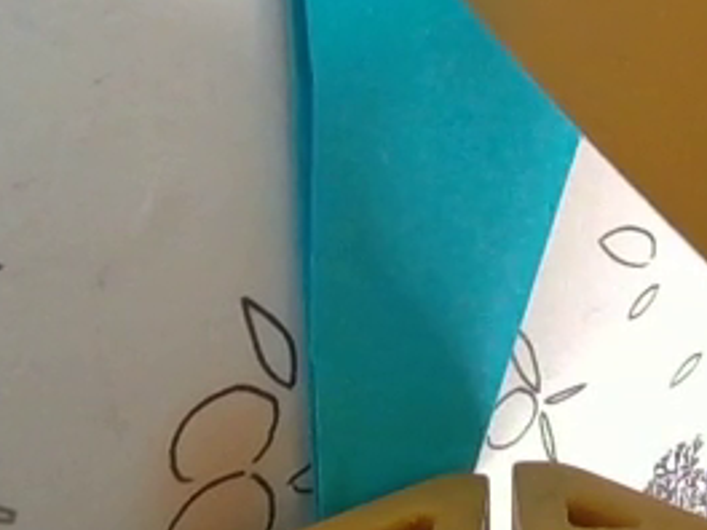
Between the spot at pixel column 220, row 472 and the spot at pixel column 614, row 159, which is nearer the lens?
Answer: spot at pixel column 614, row 159
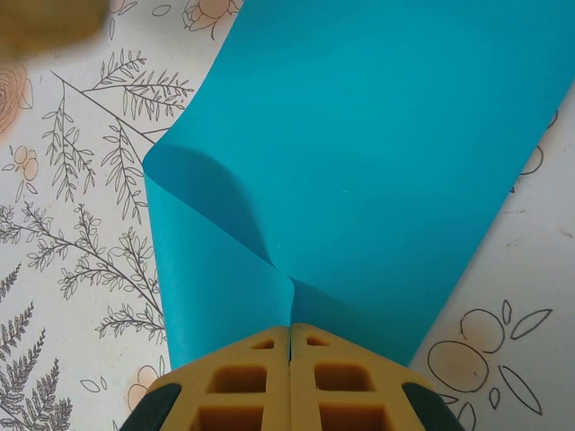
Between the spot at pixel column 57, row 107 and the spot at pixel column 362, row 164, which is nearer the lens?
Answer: spot at pixel column 362, row 164
